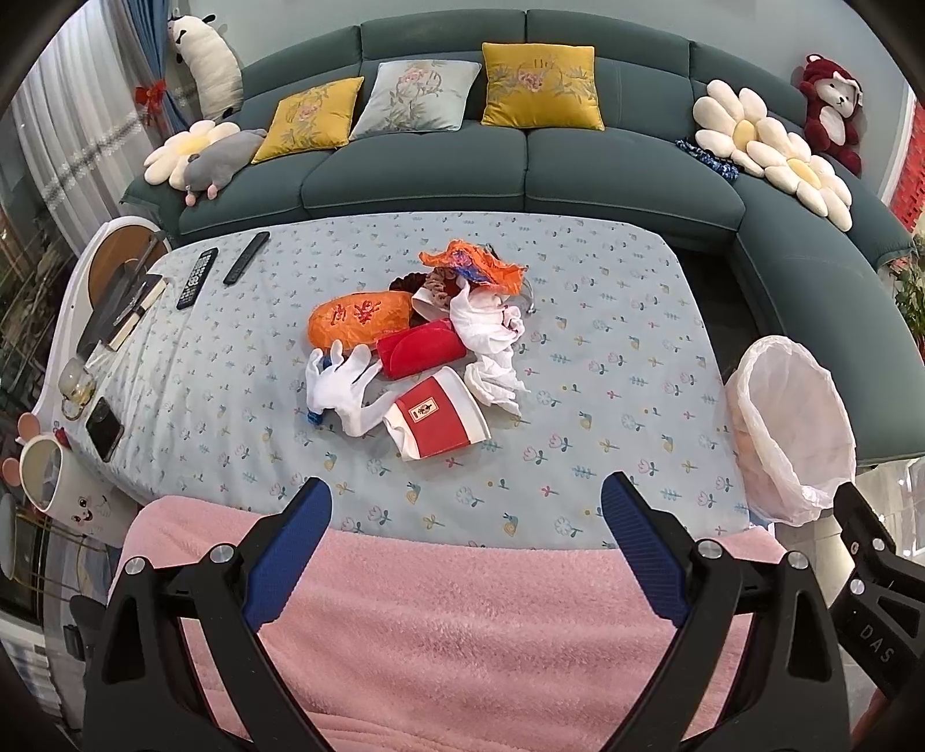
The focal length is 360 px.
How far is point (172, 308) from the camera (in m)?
0.550
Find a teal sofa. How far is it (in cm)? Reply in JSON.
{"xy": [521, 174], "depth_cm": 87.2}
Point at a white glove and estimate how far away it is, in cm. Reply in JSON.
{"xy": [343, 389], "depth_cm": 36.7}
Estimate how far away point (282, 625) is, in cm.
23.4
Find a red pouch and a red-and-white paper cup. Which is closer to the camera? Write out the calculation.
Red pouch: pixel (421, 350), depth: about 39.8 cm
Red-and-white paper cup: pixel (437, 421), depth: about 34.4 cm
Depths: 34.4 < 39.8
Answer: red-and-white paper cup
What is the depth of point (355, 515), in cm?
32.1
